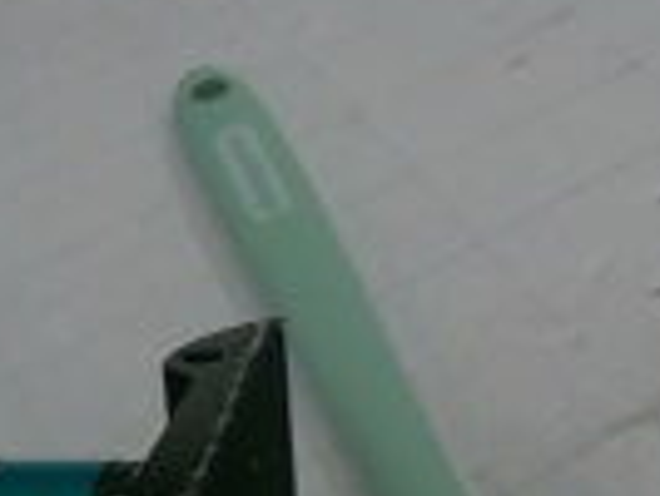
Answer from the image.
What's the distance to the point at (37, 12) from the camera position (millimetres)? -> 228 mm
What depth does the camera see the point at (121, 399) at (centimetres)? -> 15.5 cm
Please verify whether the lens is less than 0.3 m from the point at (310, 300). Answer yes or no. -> Yes
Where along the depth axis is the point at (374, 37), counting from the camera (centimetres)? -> 20.6 cm
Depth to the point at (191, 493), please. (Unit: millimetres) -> 73 mm
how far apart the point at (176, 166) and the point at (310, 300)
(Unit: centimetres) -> 4.2 cm
